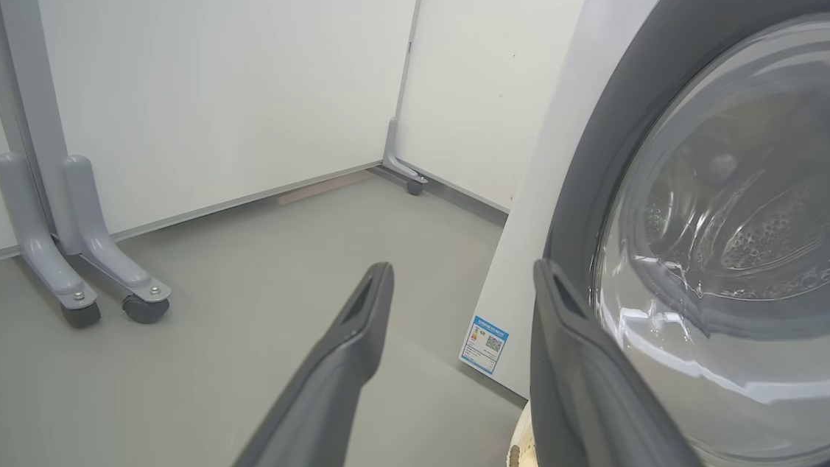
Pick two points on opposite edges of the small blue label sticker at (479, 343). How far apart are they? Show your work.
True size ≈ 6.1 cm
Edge pixels: (466, 338), (500, 353)
Apparent size = sqrt((500 - 466)^2 + (353 - 338)^2) = 37 px
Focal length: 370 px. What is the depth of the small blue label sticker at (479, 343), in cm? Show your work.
Depth = focal length * true size / apparent size = 370 * 6.1 / 37 = 61.0 cm
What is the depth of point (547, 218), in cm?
48.3
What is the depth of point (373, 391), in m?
0.582
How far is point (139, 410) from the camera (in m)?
0.472
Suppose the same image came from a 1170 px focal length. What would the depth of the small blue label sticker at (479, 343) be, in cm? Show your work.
Depth = focal length * true size / apparent size = 1170 * 6.1 / 37 = 192.9 cm
